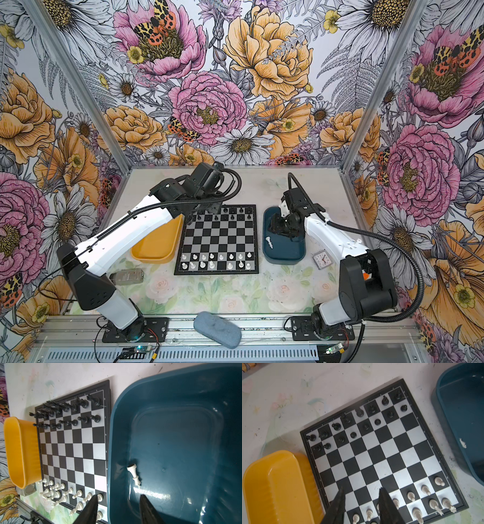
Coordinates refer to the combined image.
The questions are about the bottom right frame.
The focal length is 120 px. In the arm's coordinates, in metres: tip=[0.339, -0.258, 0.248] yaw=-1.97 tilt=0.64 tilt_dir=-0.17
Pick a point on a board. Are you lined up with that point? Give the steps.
Board: pixel (380, 443)
Where the gripper would land if lowered straight down: (375, 462)
Error right in the image: about 0.015 m
Error up in the image: about 0.046 m
Image right, in the arm's axes = (cos(yaw), sin(yaw)) = (cos(-1.97), sin(-1.97)) = (-0.389, -0.921)
Image up, in the arm's axes = (-sin(yaw), cos(yaw)) = (0.921, -0.389)
Move = error right * image right + error up * image up = 0.015 * (-0.389, -0.921) + 0.046 * (0.921, -0.389) = (0.037, -0.032) m
Target = tip + move = (0.339, -0.258) + (0.037, -0.032) = (0.376, -0.290) m
Distance to move = sqrt(0.037^2 + (-0.032)^2) = 0.049 m
Lined up (within 0.02 m)? 0.049 >= 0.02, so no
